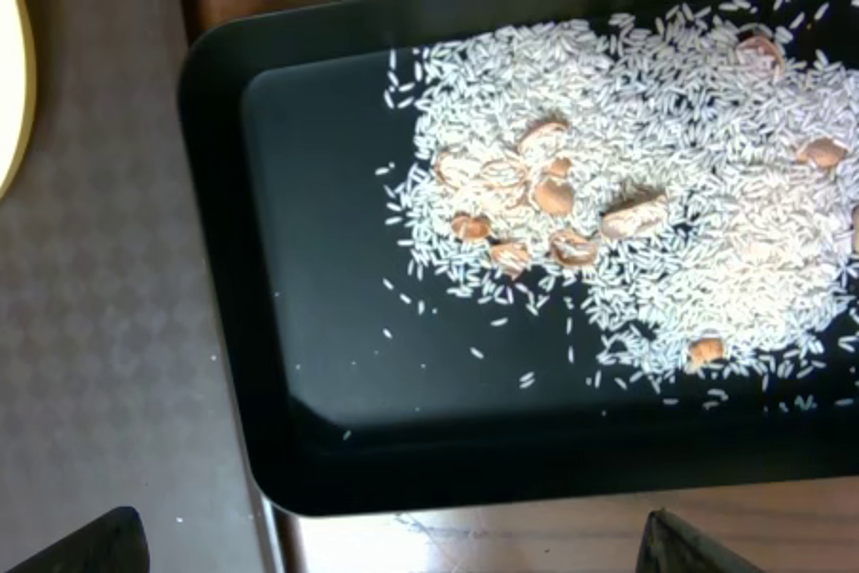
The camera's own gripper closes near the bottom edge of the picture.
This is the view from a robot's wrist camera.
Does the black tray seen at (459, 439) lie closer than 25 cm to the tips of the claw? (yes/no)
yes

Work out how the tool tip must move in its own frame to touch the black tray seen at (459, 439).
3.3 cm to the right / 8.4 cm down / 16.1 cm forward

